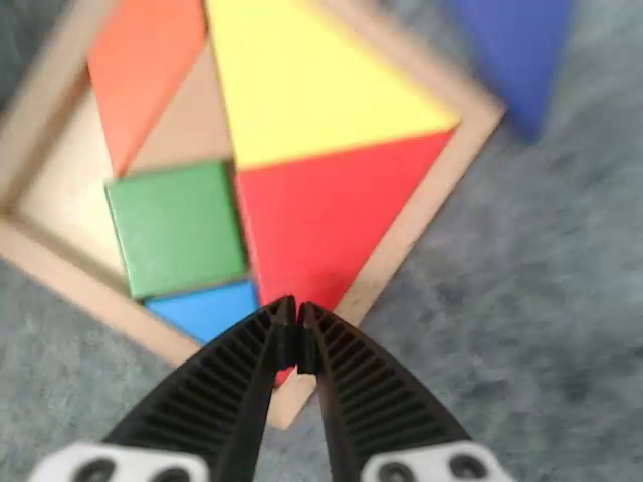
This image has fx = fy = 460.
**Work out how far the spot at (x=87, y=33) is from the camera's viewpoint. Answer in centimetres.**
About 13.5 centimetres.

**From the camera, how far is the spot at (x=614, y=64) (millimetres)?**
152 millimetres from the camera.

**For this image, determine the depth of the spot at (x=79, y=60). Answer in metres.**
Estimated at 0.136 metres.

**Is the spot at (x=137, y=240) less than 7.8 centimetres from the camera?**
no

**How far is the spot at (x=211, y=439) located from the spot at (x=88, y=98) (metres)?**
0.112 metres

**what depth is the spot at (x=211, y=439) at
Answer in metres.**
0.081 metres, roughly.

